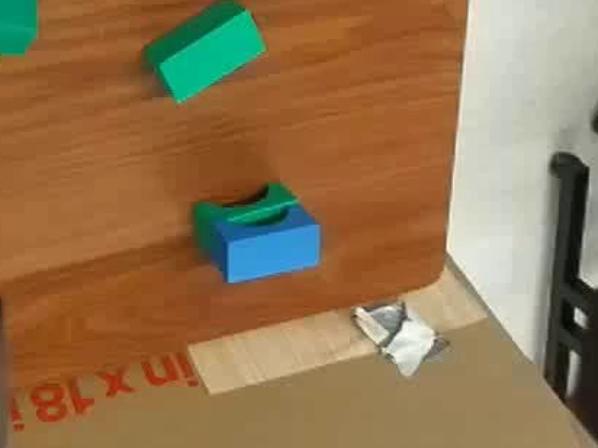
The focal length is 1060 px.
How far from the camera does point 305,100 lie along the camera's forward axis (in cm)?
67.3

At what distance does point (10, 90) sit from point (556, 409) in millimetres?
393

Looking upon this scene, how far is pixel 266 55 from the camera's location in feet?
2.123

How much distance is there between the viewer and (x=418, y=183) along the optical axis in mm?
740

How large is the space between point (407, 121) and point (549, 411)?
0.203 meters

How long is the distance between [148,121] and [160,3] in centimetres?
7.3

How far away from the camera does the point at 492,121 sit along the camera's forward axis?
164.5 centimetres

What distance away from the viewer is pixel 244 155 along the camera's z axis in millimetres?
675

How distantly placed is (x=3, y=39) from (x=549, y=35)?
1216mm

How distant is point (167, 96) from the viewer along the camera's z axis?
63.2 cm

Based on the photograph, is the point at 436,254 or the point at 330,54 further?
the point at 436,254

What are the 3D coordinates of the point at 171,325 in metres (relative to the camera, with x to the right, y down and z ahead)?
(-0.086, 0.069, 0.716)

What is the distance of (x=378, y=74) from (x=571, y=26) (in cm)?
100.6

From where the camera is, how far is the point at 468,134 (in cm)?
163.9

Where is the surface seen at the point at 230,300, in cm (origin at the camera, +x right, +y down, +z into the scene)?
(-4.8, 5.2, 72.7)

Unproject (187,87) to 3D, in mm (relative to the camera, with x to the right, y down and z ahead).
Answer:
(-64, -78, 603)

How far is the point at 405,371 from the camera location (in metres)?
0.727

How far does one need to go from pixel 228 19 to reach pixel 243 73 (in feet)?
0.162

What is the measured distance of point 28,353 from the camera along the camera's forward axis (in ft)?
2.228
